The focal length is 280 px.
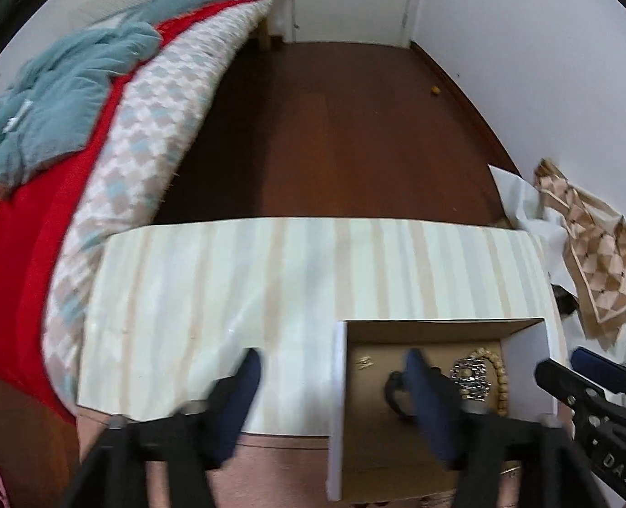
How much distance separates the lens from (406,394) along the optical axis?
20.8 cm

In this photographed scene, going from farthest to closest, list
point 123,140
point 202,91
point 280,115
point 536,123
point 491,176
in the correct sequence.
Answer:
point 280,115, point 491,176, point 536,123, point 202,91, point 123,140

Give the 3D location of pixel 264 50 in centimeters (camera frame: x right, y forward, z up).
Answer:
(-36.7, 156.4, 144.7)

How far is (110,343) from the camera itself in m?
0.23

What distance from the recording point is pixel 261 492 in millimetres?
168

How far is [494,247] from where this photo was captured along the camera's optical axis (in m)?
0.28

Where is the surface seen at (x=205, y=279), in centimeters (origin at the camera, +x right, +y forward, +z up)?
(-10.8, 26.3, -2.4)

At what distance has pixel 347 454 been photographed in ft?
0.61

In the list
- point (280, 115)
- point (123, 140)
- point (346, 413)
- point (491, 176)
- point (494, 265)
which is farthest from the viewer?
point (280, 115)

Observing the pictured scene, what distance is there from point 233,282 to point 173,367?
101mm

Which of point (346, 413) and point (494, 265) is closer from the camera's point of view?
point (346, 413)

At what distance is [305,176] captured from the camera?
0.93m

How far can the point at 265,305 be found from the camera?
0.25 m

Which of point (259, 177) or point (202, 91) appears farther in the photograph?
point (259, 177)

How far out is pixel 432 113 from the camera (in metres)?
1.16

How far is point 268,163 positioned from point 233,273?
0.78 metres

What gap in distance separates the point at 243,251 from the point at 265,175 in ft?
2.34

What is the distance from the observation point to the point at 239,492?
167 millimetres

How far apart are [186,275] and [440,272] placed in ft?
0.85

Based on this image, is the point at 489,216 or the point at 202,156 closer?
the point at 489,216

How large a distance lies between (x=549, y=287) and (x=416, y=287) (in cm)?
19.4

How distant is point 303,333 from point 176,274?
0.15 m

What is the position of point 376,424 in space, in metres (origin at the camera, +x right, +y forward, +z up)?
(0.052, 0.197, -0.142)
